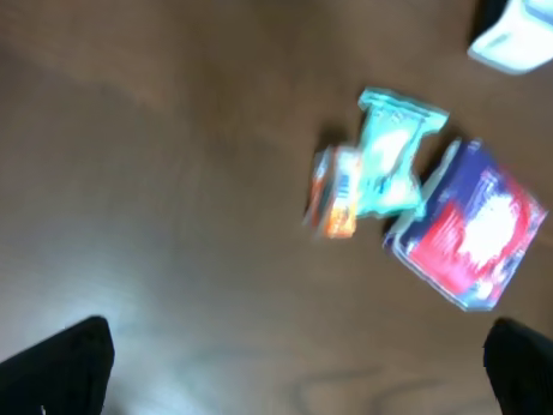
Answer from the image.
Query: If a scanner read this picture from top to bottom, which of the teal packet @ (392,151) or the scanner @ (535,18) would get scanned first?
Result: the scanner
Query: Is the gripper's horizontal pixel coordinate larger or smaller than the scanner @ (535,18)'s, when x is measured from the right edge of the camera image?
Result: larger
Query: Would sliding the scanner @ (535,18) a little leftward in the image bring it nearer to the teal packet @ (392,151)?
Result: yes
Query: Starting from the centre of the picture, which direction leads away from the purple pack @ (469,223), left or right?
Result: left
